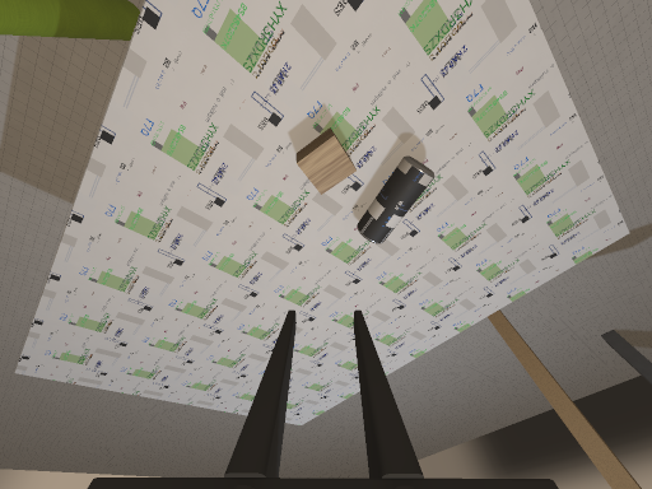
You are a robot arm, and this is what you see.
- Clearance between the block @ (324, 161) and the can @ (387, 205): 5.8 cm
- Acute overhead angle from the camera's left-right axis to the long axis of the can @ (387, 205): 62 deg
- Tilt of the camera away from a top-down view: 38 deg
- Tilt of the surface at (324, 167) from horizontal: 0 deg
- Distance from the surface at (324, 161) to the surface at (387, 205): 11.5 cm
